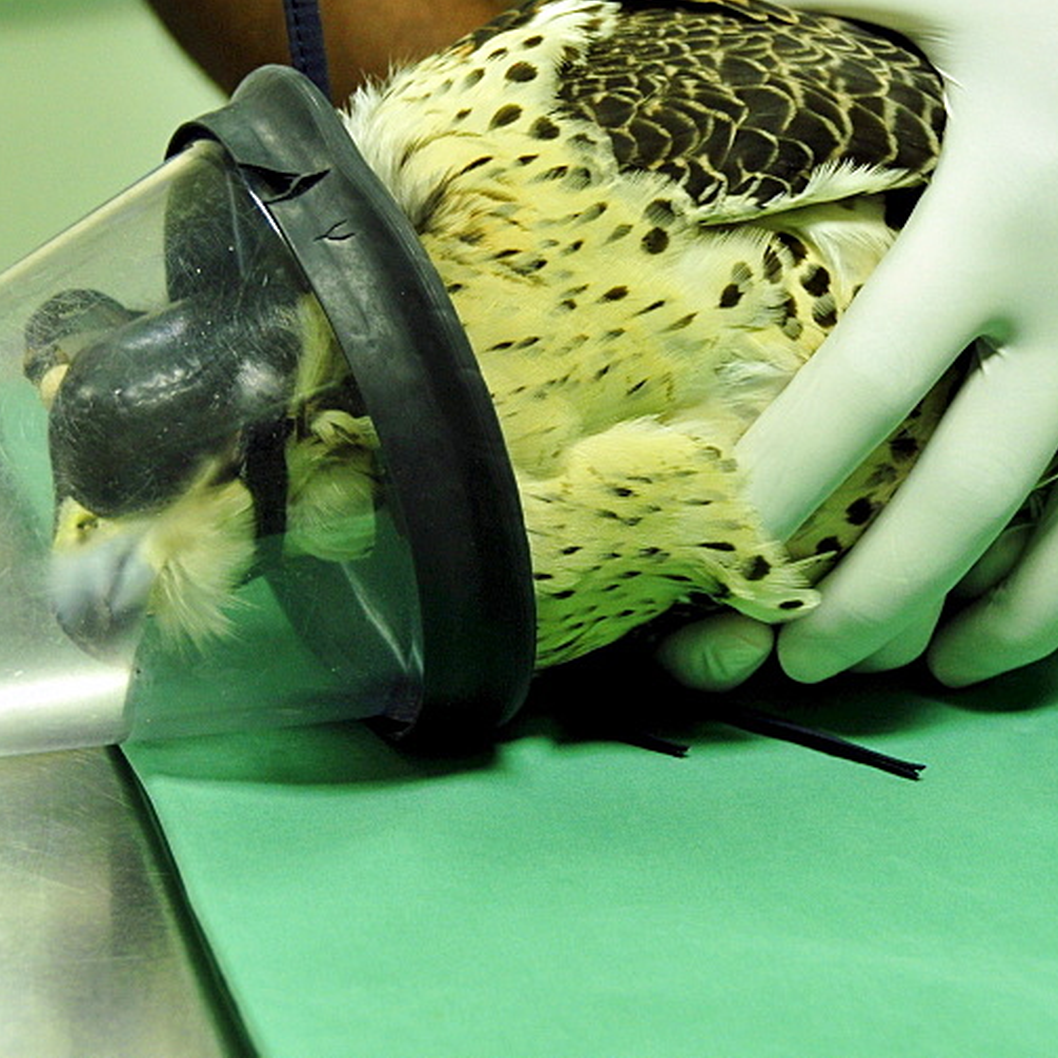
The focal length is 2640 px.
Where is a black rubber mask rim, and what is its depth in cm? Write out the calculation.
Location: (402, 402)
Endpoints: (282, 68), (510, 711)
Span in the image = √((510 - 282)² + (711 - 68)²) = 682 px
Physical span ≈ 10.9 cm
Distance = focal length · physical span / span in the image = 2640 · 10.9 / 682 = 42.2 cm
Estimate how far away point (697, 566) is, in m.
0.45
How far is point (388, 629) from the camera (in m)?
0.44
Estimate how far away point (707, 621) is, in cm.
47.2
